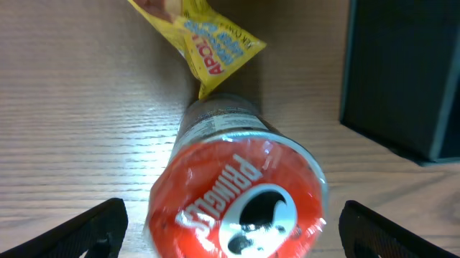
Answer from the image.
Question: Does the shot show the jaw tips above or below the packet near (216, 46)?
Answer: below

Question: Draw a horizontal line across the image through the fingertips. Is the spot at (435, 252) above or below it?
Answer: below

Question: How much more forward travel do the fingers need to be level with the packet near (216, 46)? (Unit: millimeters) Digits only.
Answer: 74

